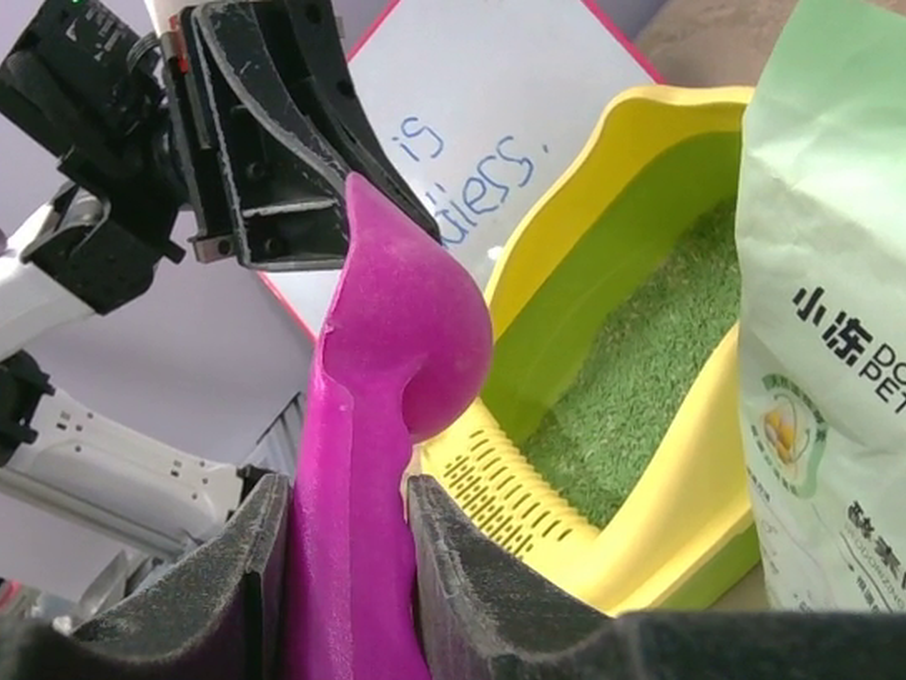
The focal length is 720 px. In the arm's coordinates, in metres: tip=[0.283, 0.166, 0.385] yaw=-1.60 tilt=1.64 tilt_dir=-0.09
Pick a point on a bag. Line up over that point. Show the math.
Bag: at (893, 228)
Spot straight below the gripper: (353, 484)
Error right in the picture ≈ 0.112 m
Error up in the picture ≈ 0.093 m
Picture right, in the arm's axes = (cos(yaw), sin(yaw)) = (cos(-1.60), sin(-1.60)) = (-0.029, -1.000)
Picture up, in the arm's axes = (-sin(yaw), cos(yaw)) = (1.000, -0.029)
Move = error right * picture right + error up * picture up = 0.112 * (-0.029, -1.000) + 0.093 * (1.000, -0.029) = (0.090, -0.115) m
New position = tip + move = (0.283, 0.166) + (0.090, -0.115) = (0.373, 0.051) m
Distance to move = sqrt(0.090^2 + (-0.115)^2) = 0.146 m
Lined up before the move (within 0.02 m)? 0.146 >= 0.02, so no
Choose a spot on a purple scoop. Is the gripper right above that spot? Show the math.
Purple scoop: at (403, 341)
Spot straight below the gripper: (353, 484)
Error right in the picture ≈ 0.016 m
Error up in the picture ≈ 0.032 m
Picture right, in the arm's axes = (cos(yaw), sin(yaw)) = (cos(-1.60), sin(-1.60)) = (-0.029, -1.000)
Picture up, in the arm's axes = (-sin(yaw), cos(yaw)) = (1.000, -0.029)
Move = error right * picture right + error up * picture up = 0.016 * (-0.029, -1.000) + 0.032 * (1.000, -0.029) = (0.032, -0.017) m
New position = tip + move = (0.283, 0.166) + (0.032, -0.017) = (0.315, 0.149) m
Distance to move = sqrt(0.032^2 + (-0.017)^2) = 0.036 m
Lined up (within 0.02 m)? 0.036 >= 0.02, so no
